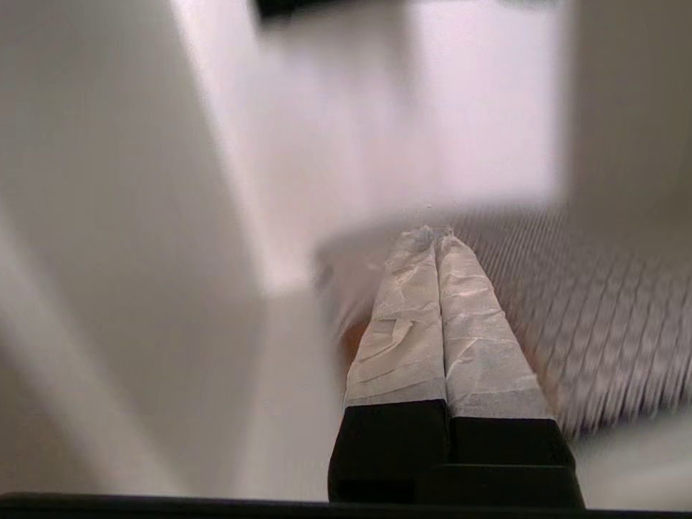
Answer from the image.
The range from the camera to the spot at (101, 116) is 28 cm.
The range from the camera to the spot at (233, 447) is 39 cm.
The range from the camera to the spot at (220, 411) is 38 cm.
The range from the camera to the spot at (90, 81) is 27 cm.
